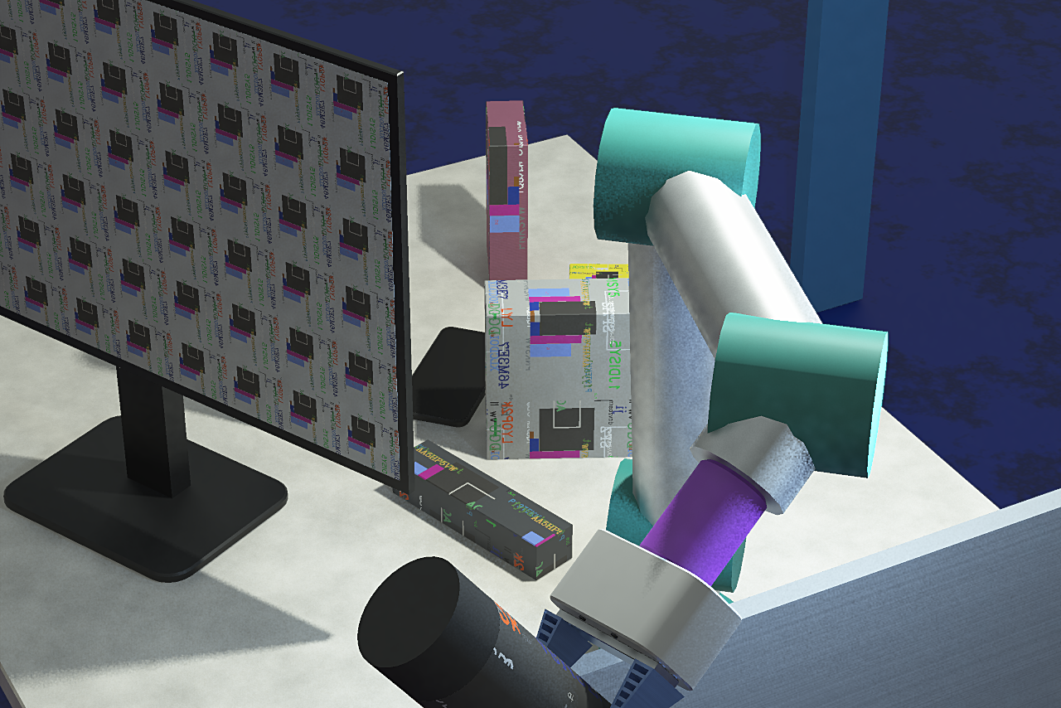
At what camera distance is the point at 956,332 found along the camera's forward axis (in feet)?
13.492

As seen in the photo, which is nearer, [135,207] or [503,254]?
[135,207]

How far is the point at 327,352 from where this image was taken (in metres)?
2.045

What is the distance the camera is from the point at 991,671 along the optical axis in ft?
6.845

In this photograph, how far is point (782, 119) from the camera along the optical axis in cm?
472.9

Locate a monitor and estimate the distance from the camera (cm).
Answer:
(202, 260), 208.6 cm

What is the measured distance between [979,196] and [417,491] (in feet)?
7.944

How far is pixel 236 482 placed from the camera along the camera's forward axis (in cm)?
230.2

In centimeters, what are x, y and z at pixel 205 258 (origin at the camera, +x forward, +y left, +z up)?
(208.3, 26.8, 7.9)

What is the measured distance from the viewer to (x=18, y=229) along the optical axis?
221.7 cm

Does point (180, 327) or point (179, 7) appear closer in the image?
point (179, 7)

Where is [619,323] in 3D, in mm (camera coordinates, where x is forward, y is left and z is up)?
(2272, -80, 27)

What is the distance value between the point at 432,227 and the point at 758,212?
5.928 ft

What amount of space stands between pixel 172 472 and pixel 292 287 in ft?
1.022

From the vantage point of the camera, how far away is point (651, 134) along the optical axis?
1752mm

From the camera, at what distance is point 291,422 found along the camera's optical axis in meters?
2.113

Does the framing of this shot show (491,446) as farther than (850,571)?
Yes

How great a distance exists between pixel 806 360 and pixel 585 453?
77.3 centimetres
